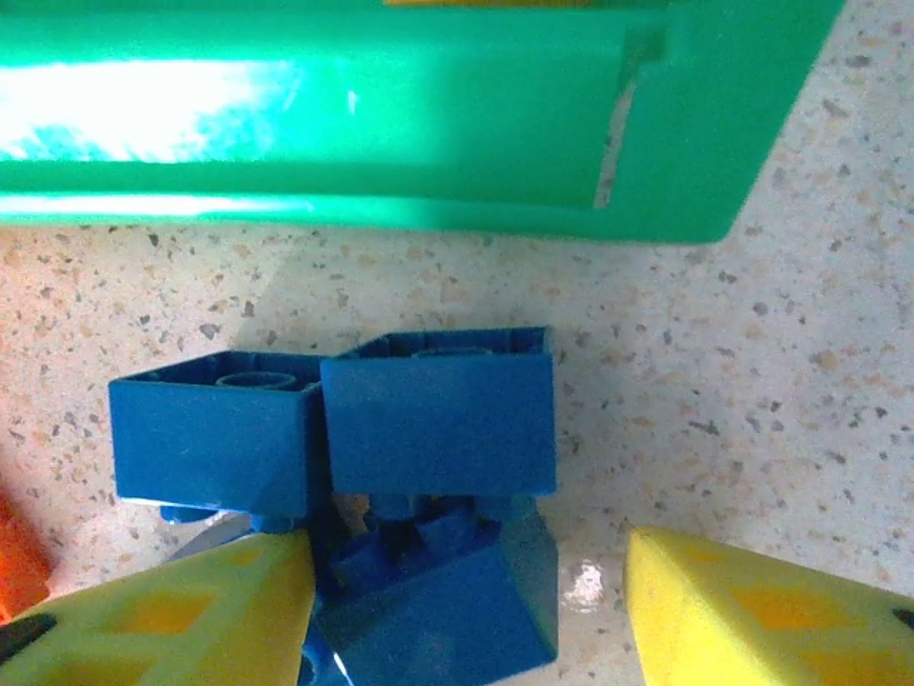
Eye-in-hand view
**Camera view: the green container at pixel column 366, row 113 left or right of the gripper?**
left

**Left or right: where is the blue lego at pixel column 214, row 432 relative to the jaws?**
left

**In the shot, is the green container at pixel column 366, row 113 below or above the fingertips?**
above

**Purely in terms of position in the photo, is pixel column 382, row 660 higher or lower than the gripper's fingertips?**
lower

